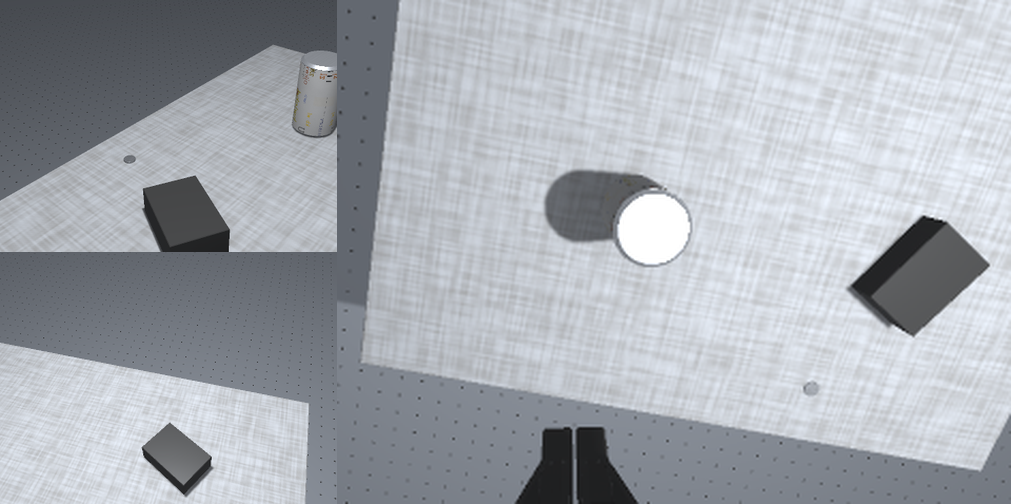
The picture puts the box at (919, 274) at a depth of 59.8 cm.
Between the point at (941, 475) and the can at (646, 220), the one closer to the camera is the can at (646, 220).
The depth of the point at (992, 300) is 67.1 cm.
